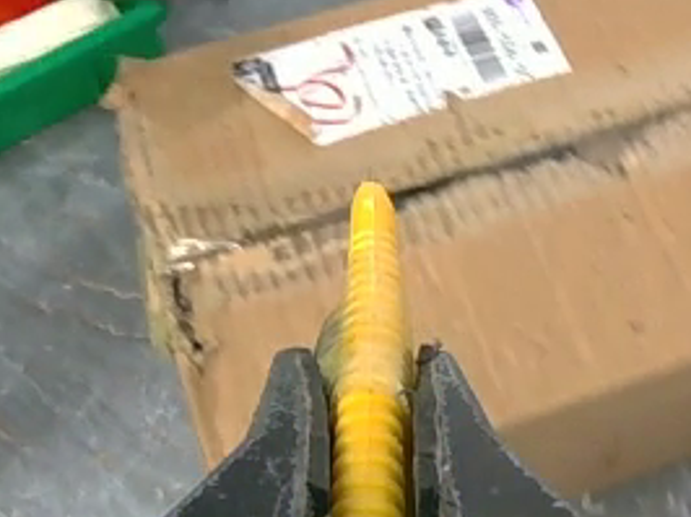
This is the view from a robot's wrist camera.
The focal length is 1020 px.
- measured distance the yellow ribbed stick at column 362, row 341 to the box at column 645, row 229 (cm): 25.4
- the box at column 645, row 229-the yellow ribbed stick at column 362, row 341 closer to camera: yellow ribbed stick
- the white label at column 390, row 68 depth (cm): 40.4
- length (the white label at column 390, row 68) (cm): 11.7
